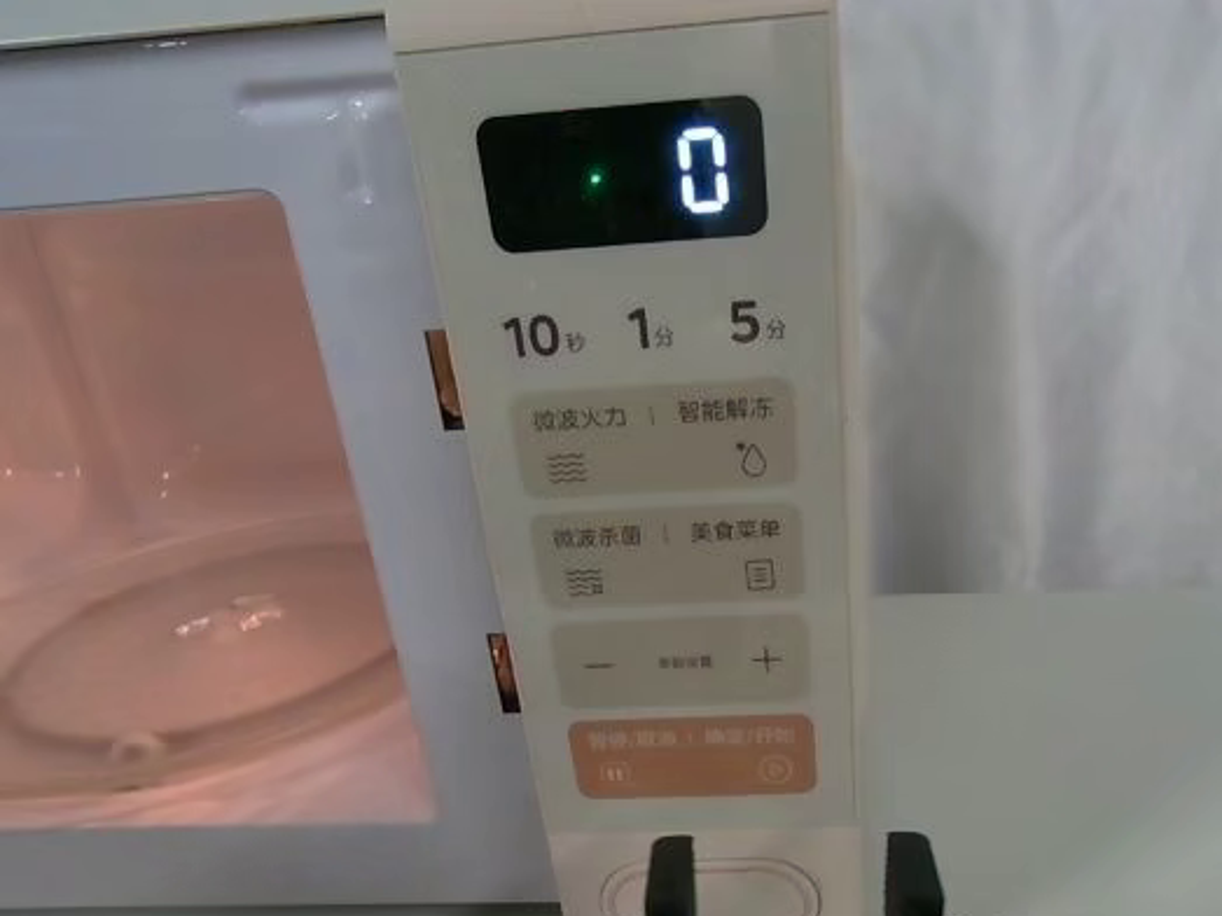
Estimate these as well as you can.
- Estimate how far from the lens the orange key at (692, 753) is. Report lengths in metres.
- 0.221 m
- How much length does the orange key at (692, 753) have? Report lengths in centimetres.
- 5.8 cm
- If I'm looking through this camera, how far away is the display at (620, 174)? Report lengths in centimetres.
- 16.9 cm
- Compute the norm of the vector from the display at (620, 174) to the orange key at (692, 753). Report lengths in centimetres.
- 12.9 cm
